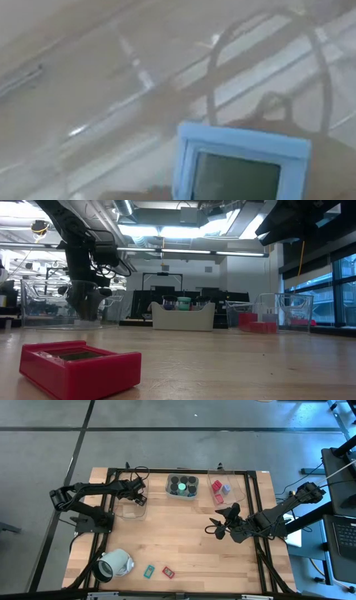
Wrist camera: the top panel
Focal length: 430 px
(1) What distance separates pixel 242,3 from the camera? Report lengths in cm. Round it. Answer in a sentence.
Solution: The range from the camera to pixel 242,3 is 14 centimeters.
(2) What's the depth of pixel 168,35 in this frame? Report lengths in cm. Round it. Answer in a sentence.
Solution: The range from the camera to pixel 168,35 is 14 centimeters.
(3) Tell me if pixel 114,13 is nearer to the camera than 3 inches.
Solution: no
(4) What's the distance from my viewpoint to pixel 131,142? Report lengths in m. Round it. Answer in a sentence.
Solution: Pixel 131,142 has a depth from the camera of 0.14 meters.
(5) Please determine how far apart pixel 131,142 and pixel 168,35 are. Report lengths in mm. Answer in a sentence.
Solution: Pixel 131,142 and pixel 168,35 are 36 millimeters apart.
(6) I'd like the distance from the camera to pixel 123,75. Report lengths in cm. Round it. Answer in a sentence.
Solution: Seen from the camera, pixel 123,75 lies at a depth of 14 centimeters.
